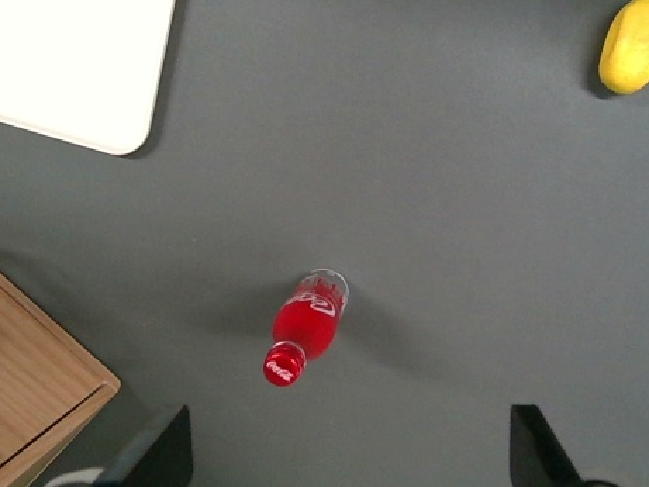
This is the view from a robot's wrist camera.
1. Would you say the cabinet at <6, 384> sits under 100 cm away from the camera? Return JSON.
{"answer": true}
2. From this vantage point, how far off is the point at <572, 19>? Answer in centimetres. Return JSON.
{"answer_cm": 49.2}
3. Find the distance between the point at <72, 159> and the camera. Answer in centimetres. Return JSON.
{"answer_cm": 59.1}
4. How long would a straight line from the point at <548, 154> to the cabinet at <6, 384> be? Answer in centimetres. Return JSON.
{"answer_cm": 55.9}
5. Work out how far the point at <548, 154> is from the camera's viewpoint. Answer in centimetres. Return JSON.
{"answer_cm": 52.1}
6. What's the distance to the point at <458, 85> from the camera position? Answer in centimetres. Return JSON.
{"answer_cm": 52.0}
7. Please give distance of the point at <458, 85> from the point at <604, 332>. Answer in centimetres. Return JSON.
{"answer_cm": 30.3}
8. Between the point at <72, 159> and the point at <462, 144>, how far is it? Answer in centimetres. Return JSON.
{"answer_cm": 40.5}
